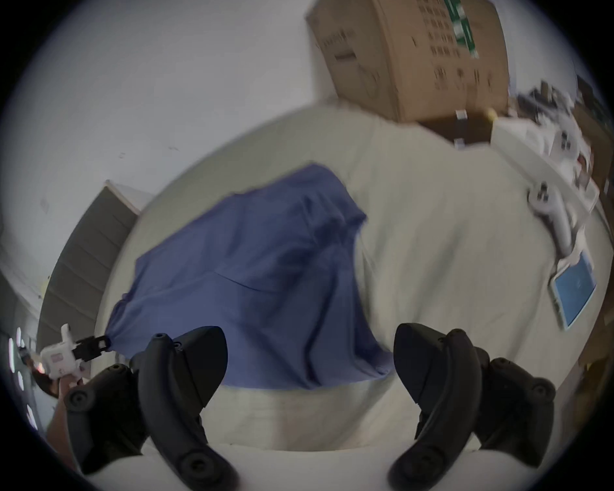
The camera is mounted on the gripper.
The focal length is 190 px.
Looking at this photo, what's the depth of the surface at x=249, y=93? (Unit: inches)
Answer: 26.9
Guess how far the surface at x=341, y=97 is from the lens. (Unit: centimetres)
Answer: 69.1
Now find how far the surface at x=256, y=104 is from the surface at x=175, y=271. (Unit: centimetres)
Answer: 86.7
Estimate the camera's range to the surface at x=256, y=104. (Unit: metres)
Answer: 0.738
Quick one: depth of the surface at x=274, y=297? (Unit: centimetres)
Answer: 21.7
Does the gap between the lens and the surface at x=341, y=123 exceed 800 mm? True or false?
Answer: false
